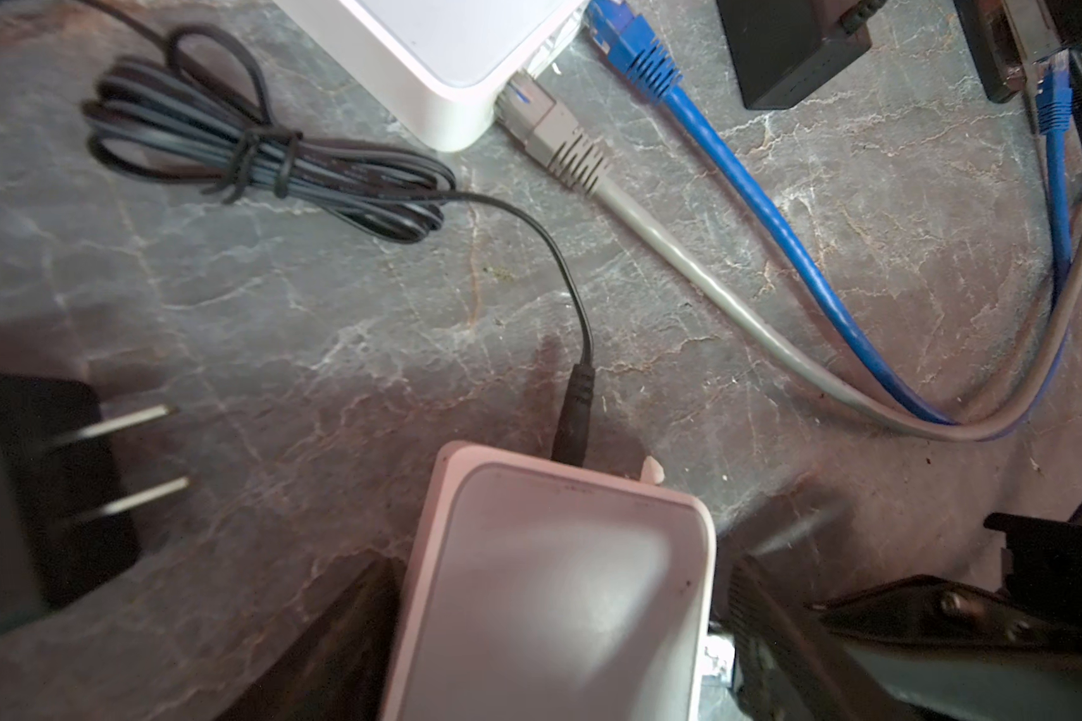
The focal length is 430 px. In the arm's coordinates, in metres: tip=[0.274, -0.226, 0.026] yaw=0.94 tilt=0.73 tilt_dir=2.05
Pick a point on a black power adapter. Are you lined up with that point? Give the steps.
Black power adapter: at (793, 11)
Spot straight below the gripper: (559, 585)
Offset right in the picture ≈ 0.079 m
Offset up in the picture ≈ 0.158 m
Picture right, in the arm's axes = (cos(yaw), sin(yaw)) = (cos(0.94), sin(0.94)) = (0.590, 0.808)
Picture up, in the arm's axes = (-sin(yaw), cos(yaw)) = (-0.808, 0.590)
Move = offset right × picture right + offset up × picture up = 0.079 × (0.590, 0.808) + 0.158 × (-0.808, 0.590) = (-0.081, 0.157) m
New position = tip + move = (0.274, -0.226) + (-0.081, 0.157) = (0.193, -0.069) m
Distance to move = √((-0.081)² + 0.157²) = 0.177 m
Lined up (within 0.02 m)? 0.177 ≥ 0.02, so no
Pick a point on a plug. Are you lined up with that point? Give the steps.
Plug: at (71, 542)
Spot straight below the gripper: (559, 585)
Offset right in the picture ≈ -0.082 m
Offset up in the picture ≈ 0.016 m
Picture right, in the arm's axes = (cos(yaw), sin(yaw)) = (cos(0.94), sin(0.94)) = (0.590, 0.808)
Picture up, in the arm's axes = (-sin(yaw), cos(yaw)) = (-0.808, 0.590)
Move = offset right × picture right + offset up × picture up = -0.082 × (0.590, 0.808) + 0.016 × (-0.808, 0.590) = (-0.061, -0.057) m
New position = tip + move = (0.274, -0.226) + (-0.061, -0.057) = (0.213, -0.283) m
Distance to move = √((-0.061)² + (-0.057)²) = 0.083 m
Lined up (within 0.02 m)? 0.083 ≥ 0.02, so no
